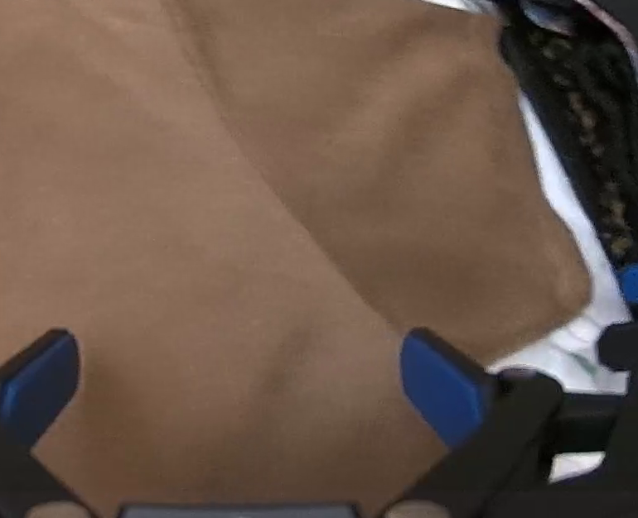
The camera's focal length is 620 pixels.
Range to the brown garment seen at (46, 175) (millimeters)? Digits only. 174
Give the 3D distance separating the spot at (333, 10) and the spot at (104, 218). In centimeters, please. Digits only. 16.8
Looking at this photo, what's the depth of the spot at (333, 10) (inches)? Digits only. 11.1
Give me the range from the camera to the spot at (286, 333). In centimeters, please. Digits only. 18.9
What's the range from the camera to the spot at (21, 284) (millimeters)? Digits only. 155
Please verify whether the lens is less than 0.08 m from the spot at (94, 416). No.
